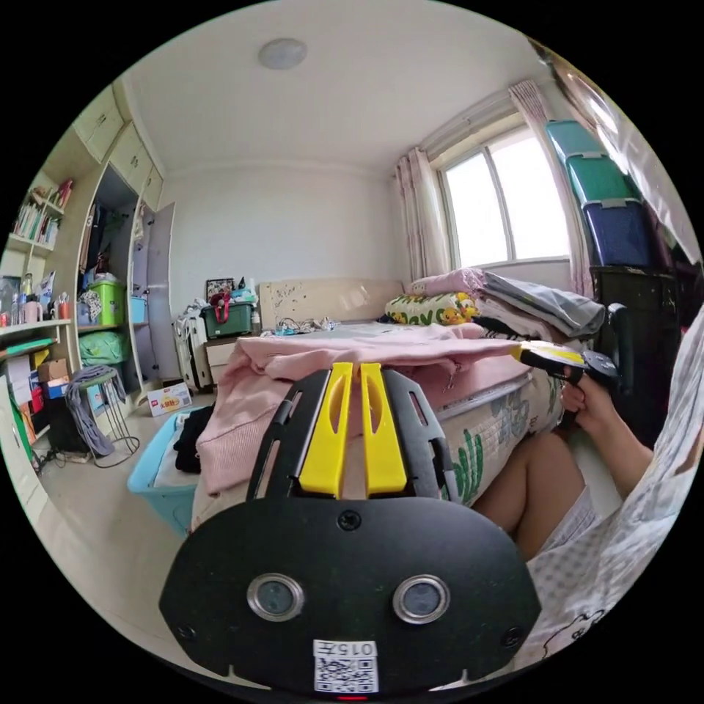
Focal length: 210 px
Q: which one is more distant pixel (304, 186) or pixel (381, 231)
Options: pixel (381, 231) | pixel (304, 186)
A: pixel (381, 231)
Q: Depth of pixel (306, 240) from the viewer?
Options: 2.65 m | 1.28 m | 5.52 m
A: 2.65 m
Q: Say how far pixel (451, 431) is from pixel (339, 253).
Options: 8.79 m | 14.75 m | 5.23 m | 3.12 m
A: 3.12 m
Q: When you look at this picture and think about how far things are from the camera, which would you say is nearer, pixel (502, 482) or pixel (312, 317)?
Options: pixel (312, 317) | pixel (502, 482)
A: pixel (502, 482)
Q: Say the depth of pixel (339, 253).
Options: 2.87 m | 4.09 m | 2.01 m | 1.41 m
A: 2.87 m
